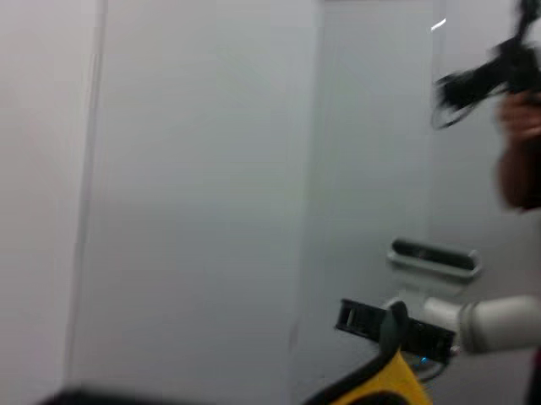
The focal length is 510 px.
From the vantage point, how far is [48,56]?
79.8 centimetres

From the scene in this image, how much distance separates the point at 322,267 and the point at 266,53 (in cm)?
39.2

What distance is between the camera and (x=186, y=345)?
894mm

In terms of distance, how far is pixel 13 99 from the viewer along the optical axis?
723 millimetres

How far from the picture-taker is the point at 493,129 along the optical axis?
35.96 inches

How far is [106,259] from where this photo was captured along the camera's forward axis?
0.903 m

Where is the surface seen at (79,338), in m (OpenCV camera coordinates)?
(-0.320, 0.232, 0.897)

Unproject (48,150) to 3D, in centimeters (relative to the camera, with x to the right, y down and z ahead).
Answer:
(-33.9, -8.5, 81.4)

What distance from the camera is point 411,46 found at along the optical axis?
36.34 inches

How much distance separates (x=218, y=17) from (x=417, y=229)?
51.6 cm

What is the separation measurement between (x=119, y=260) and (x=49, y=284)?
0.117 metres

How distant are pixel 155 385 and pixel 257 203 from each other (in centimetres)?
35.8

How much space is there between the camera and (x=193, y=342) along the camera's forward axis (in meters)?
0.894

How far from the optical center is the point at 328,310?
2.937 feet

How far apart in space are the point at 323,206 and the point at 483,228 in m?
0.282

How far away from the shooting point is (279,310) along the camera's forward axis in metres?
0.895

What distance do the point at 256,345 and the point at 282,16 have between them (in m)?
0.584

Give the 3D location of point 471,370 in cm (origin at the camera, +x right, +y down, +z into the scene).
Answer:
(35.9, 29.0, 90.5)
